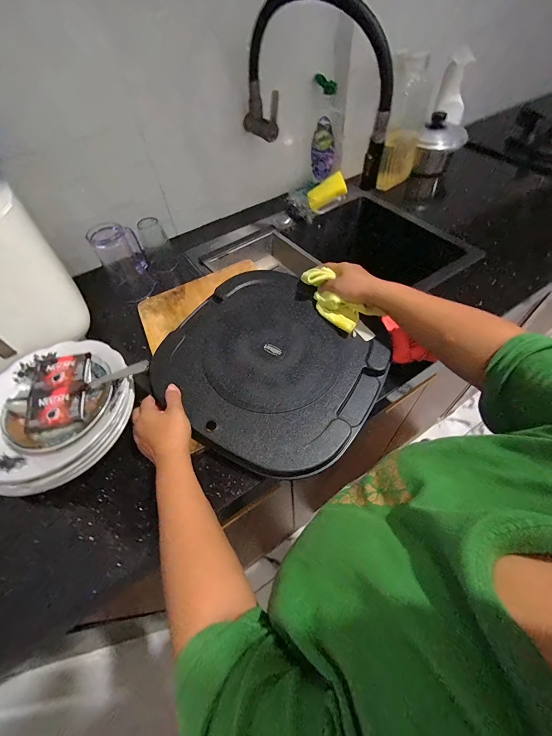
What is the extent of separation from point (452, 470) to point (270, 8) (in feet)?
2.461

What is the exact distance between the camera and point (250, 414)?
43.1 centimetres

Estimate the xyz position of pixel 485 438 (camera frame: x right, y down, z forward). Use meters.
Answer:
(0.195, 0.066, 0.285)

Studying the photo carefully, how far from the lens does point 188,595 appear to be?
0.867 feet

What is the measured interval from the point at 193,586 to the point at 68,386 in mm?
308

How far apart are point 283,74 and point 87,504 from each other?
0.893 meters

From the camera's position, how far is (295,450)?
0.404 metres

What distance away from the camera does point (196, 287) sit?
0.617 m

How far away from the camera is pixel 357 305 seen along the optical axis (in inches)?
19.59

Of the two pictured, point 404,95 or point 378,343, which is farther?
point 404,95

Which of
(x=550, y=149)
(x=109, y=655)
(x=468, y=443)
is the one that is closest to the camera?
(x=468, y=443)

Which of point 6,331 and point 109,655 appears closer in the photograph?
point 6,331

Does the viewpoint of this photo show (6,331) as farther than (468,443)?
Yes

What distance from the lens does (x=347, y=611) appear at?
21.1 centimetres

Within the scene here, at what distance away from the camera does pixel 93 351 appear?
46.5cm

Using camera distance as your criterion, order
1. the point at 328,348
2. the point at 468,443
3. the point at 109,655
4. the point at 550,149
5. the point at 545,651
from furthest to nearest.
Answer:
the point at 550,149, the point at 109,655, the point at 328,348, the point at 468,443, the point at 545,651

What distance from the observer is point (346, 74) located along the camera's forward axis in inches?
27.10

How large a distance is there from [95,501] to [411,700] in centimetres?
39.8

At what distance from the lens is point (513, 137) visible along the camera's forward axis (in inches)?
41.05

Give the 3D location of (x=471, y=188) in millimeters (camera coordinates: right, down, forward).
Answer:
(622, -572, 975)

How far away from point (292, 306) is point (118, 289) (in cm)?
36.6

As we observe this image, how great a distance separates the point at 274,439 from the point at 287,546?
37.43 inches

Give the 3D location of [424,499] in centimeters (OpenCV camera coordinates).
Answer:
(12.1, 10.8, 25.0)
